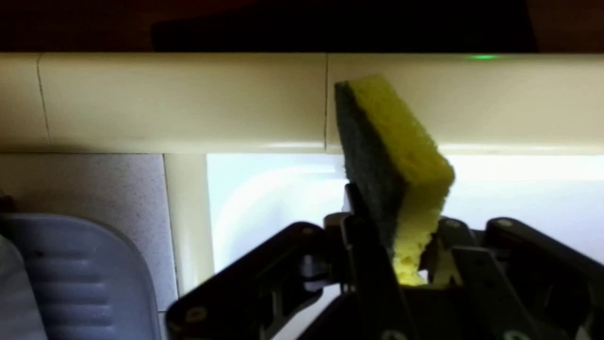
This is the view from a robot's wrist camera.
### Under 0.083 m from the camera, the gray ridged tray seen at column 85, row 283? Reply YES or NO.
NO

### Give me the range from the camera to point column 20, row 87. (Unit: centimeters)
18.8 cm

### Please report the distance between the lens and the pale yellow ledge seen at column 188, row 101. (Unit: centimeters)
18.7 cm

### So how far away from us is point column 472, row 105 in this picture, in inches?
7.3 in

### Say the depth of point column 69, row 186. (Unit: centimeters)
20.9 cm

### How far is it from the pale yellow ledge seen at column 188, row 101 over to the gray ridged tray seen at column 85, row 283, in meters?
0.107 m

